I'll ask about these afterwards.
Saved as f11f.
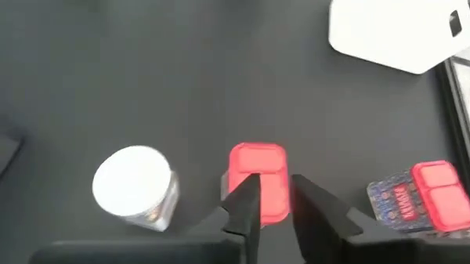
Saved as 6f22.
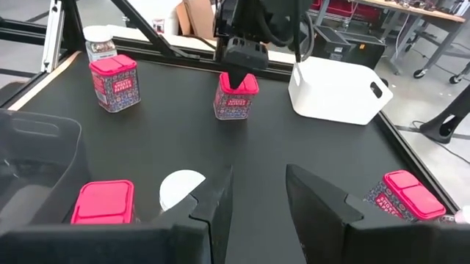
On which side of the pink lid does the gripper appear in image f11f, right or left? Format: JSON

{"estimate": "left"}

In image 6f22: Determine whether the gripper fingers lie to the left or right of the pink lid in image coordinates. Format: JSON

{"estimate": "right"}

